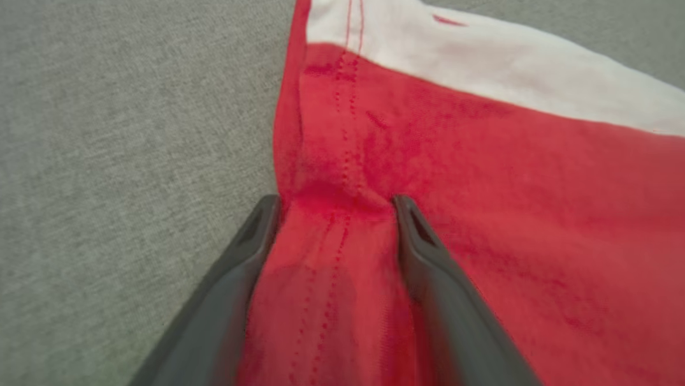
Operator: At what distance from the camera does point (227, 80) appear, in cm?
Robot: The camera is 10.6 centimeters from point (227, 80).
Operator: At what distance from the camera does point (399, 197) appear, in cm?
Robot: The camera is 9.9 centimeters from point (399, 197).
Operator: At what distance from the camera does point (39, 252) appear, in cm?
Robot: The camera is 7.6 centimeters from point (39, 252).
Operator: At what distance from the camera does point (459, 238) appear, in cm?
Robot: The camera is 9.8 centimeters from point (459, 238).
Operator: At what distance from the camera does point (122, 248) appear, in cm?
Robot: The camera is 8.0 centimeters from point (122, 248).
Operator: At what distance from the camera does point (400, 254) appear, in cm?
Robot: The camera is 8.9 centimeters from point (400, 254).
